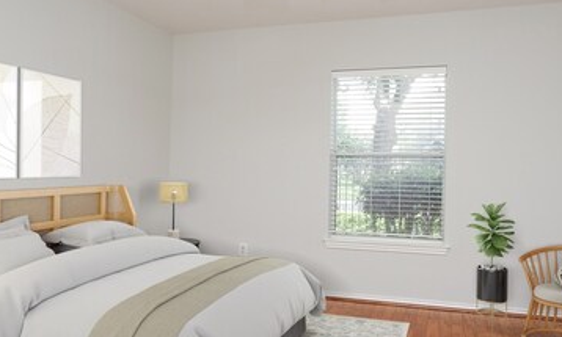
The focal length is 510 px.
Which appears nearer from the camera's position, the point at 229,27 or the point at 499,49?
the point at 499,49

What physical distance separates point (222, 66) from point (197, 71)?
32 centimetres

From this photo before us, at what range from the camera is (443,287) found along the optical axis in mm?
4783

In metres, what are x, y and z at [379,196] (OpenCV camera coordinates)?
(0.99, 0.28, 5.09)

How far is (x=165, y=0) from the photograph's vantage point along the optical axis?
181 inches

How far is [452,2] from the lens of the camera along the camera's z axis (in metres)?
4.45

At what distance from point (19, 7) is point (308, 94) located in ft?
8.83

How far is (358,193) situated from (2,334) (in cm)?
346

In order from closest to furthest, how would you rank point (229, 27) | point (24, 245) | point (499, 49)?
point (24, 245), point (499, 49), point (229, 27)

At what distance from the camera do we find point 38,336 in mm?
2470

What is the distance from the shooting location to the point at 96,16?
457cm

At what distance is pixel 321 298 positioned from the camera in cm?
396

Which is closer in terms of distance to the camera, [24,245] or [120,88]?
[24,245]

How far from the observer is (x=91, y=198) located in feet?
14.9

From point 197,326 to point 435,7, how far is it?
3.60 m

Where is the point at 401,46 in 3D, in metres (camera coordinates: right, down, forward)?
(1.18, -1.20, 4.90)

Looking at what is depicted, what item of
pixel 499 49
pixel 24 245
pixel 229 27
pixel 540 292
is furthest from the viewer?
pixel 229 27

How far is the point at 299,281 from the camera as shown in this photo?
3.68 metres

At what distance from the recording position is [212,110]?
564 centimetres

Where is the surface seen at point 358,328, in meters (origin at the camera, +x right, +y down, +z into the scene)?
(0.64, 1.31, 4.16)

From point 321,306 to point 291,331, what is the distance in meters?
0.43

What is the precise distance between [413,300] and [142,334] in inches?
127

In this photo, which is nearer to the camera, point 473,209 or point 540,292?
point 540,292
